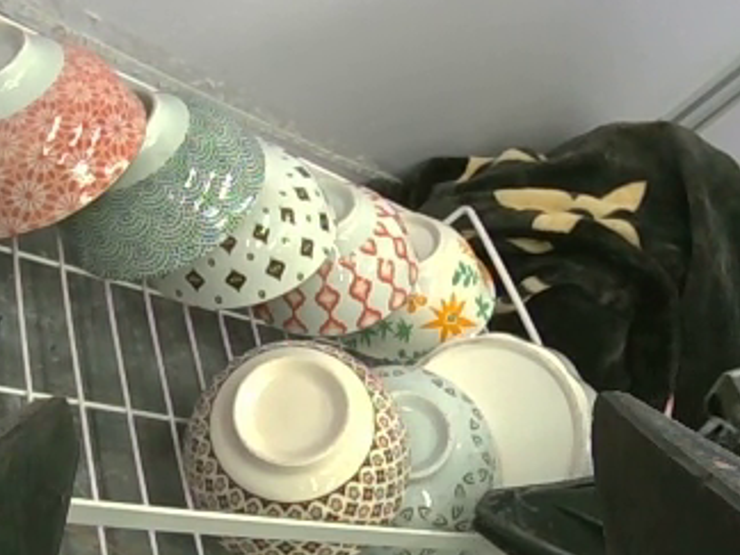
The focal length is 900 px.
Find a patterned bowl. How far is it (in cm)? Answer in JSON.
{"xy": [195, 177], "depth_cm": 43.7}
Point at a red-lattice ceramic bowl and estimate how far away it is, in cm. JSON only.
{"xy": [58, 119], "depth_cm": 38.5}
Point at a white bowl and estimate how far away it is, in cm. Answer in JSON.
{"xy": [535, 403], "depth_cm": 51.5}
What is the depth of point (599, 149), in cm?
81.0
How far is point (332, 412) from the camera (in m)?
0.395
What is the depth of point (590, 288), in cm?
72.4
